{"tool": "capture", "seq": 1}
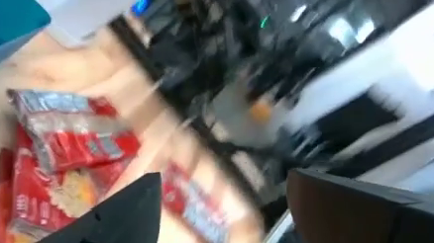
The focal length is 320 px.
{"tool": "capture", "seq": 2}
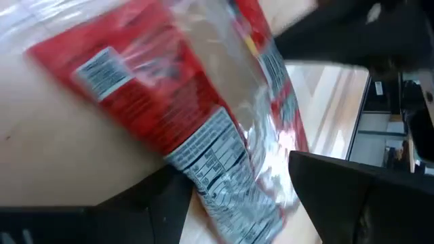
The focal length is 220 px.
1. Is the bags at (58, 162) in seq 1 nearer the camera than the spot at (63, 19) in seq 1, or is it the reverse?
bags at (58, 162) in seq 1
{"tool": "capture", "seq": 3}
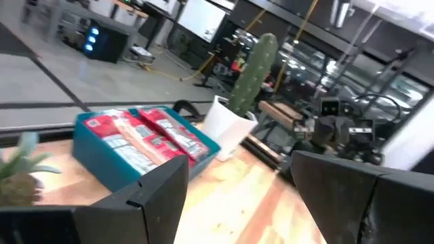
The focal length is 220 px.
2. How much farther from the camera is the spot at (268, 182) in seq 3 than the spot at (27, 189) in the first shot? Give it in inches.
16.5
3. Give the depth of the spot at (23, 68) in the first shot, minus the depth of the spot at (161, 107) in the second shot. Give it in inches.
13.1
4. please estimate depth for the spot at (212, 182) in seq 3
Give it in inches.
21.1
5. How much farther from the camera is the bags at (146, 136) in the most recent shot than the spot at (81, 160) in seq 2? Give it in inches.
13.5
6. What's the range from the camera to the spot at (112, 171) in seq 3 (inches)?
13.4
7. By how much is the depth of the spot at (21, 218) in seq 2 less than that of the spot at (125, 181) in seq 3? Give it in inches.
11.7
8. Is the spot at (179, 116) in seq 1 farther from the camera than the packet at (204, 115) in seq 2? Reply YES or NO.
YES
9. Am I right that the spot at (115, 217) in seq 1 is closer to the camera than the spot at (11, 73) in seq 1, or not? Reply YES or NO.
YES
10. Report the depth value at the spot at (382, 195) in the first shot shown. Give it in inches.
2.7
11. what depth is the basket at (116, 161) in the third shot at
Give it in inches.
13.2
